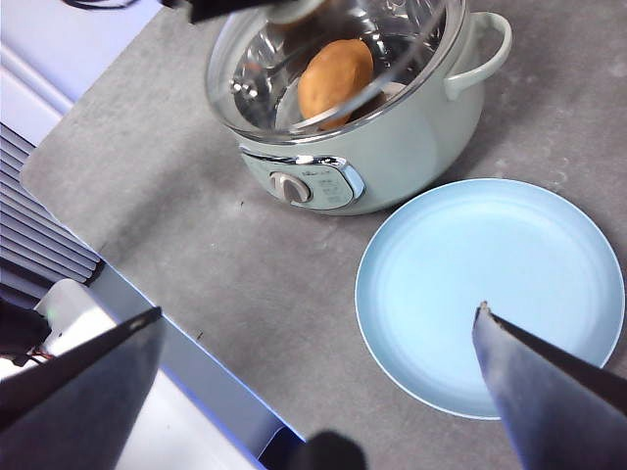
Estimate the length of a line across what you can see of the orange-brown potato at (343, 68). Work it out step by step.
Actual span ~ 7.8 cm
Opposite edges: (298, 91), (370, 55)
Span in pixels = sqrt((370 - 298)**2 + (91 - 55)**2) = 80 px
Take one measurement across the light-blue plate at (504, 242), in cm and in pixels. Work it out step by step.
Actual span ~ 20.2 cm
Opposite edges: (370, 351), (603, 234)
Span in pixels = sqrt((603 - 370)**2 + (351 - 234)**2) = 261 px
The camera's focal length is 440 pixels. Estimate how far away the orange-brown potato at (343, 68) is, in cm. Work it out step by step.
Distance from the camera = focal length * actual span / span in pixels = 440 * 7.8 / 80 = 42.9 cm
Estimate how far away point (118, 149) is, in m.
0.678
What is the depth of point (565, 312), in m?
0.339
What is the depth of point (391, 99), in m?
0.332
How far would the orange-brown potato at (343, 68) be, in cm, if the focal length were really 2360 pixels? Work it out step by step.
Distance from the camera = focal length * actual span / span in pixels = 2360 * 7.8 / 80 = 230.1 cm
